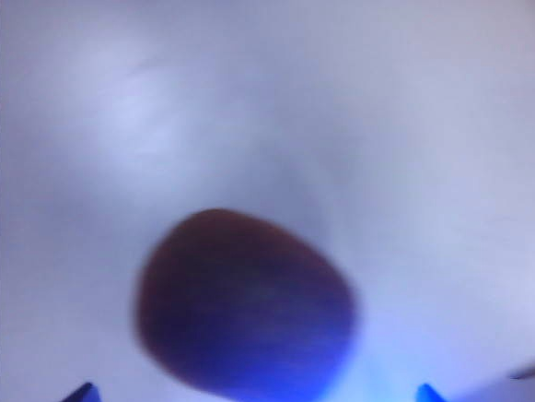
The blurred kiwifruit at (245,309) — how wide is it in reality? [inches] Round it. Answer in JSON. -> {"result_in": 3}
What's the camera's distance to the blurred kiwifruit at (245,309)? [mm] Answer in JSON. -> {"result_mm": 166}
